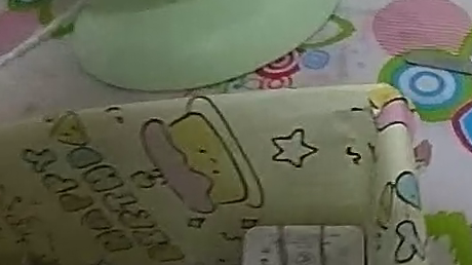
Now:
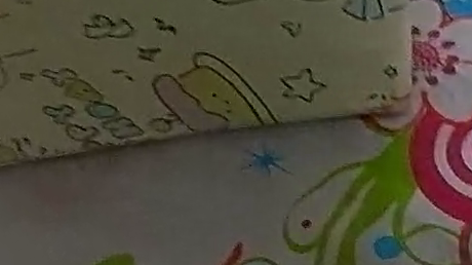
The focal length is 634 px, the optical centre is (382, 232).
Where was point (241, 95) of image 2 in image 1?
out of view
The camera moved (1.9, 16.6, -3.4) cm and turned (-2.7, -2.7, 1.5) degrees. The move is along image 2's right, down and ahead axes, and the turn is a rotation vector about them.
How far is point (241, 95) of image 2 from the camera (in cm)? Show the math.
Match in image 1: out of view, so can't triangulate
Depth by eye ≈ 19.8 cm
